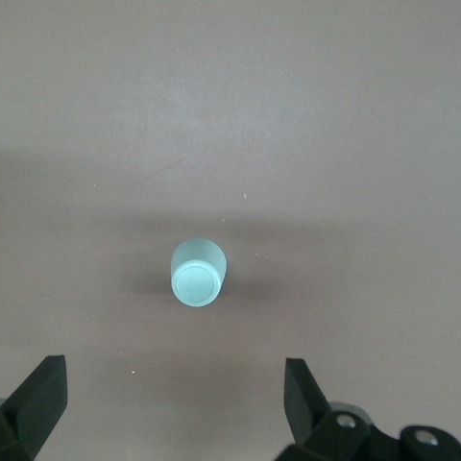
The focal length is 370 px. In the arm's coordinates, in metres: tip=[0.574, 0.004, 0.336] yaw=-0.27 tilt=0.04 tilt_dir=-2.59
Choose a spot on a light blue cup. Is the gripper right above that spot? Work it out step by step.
Light blue cup: pixel (198, 259)
Where the gripper would land: (200, 241)
Offset right in the picture ≈ -0.001 m
Offset up in the picture ≈ -0.012 m
Picture right, in the arm's axes = (cos(yaw), sin(yaw)) = (cos(-0.27), sin(-0.27)) = (0.964, -0.267)
Picture up, in the arm's axes = (-sin(yaw), cos(yaw)) = (0.267, 0.964)
Move = offset right · picture right + offset up · picture up = -0.001 · (0.964, -0.267) + (-0.012) · (0.267, 0.964) = (-0.004, -0.011) m
New position = tip + move = (0.574, 0.004) + (-0.004, -0.011) = (0.570, -0.007) m
Distance to move = √((-0.004)² + (-0.011)²) = 0.012 m
Lined up (within 0.02 m)? 0.012 < 0.02, so yes
